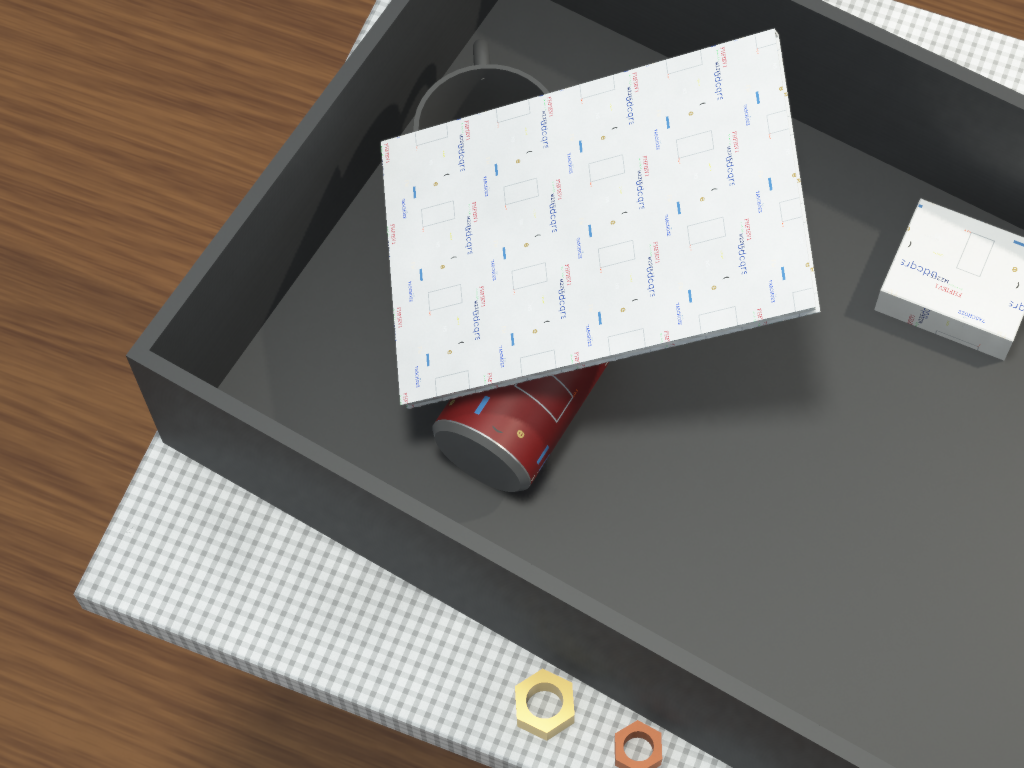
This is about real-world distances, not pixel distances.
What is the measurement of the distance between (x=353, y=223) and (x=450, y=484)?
0.19 meters

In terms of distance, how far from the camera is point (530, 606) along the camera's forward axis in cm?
110.9

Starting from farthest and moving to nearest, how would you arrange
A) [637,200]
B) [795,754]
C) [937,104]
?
[937,104] > [637,200] > [795,754]

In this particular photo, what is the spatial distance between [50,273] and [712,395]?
1090 mm

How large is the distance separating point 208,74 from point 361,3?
18.7cm

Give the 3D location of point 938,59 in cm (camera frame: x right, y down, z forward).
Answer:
(24.8, -18.9, 120.6)

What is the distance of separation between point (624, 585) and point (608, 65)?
357 millimetres

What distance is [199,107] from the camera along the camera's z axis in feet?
7.32

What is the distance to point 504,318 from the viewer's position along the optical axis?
1162mm

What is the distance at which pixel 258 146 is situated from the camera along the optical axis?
220.9 centimetres

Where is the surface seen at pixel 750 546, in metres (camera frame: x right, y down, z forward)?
(0.139, 0.094, 1.205)

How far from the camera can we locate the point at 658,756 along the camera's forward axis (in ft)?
3.75

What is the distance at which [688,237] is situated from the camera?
113.0 cm

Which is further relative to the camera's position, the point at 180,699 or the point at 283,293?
the point at 180,699

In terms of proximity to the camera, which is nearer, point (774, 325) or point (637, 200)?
point (637, 200)

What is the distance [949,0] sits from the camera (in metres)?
2.27

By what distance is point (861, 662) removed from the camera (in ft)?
3.85
